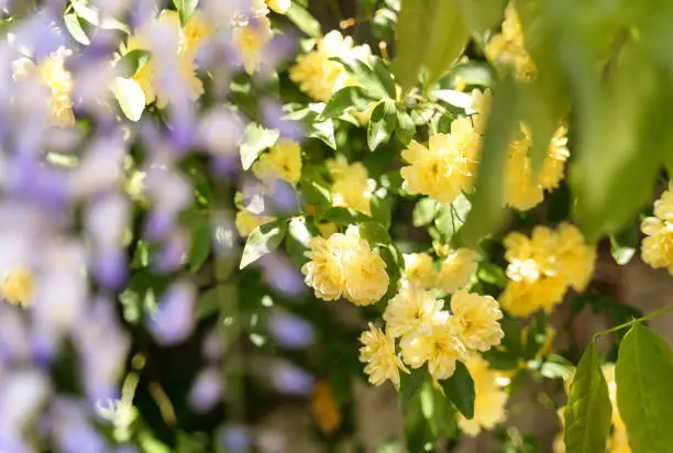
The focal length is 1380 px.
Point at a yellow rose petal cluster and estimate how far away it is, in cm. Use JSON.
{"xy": [437, 330], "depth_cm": 64.5}
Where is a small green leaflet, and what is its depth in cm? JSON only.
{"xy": [461, 389], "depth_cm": 65.8}
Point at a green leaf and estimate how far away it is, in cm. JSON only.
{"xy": [493, 165], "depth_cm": 40.2}
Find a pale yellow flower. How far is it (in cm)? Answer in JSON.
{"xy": [345, 268], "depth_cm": 65.2}
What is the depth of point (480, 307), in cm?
65.3
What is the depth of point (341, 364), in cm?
82.0
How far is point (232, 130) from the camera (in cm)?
73.5
